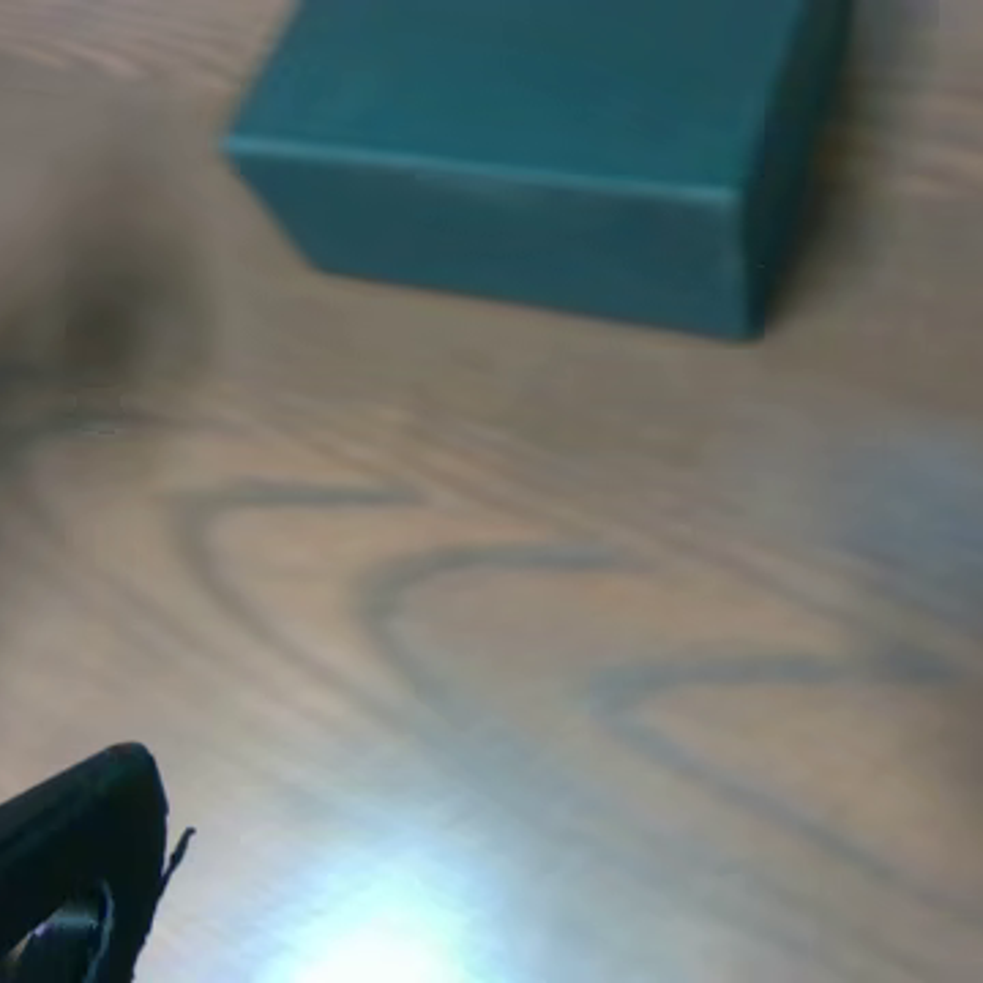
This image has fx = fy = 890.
How far forward is the box near (x=509, y=165), measured from the fingertips along where the gripper points in millimetres? Roughly is fine.

235 mm

Where does the box near (x=509, y=165) sit laterally compared with the fingertips in millimetres? Roughly is fine.

left 25 mm

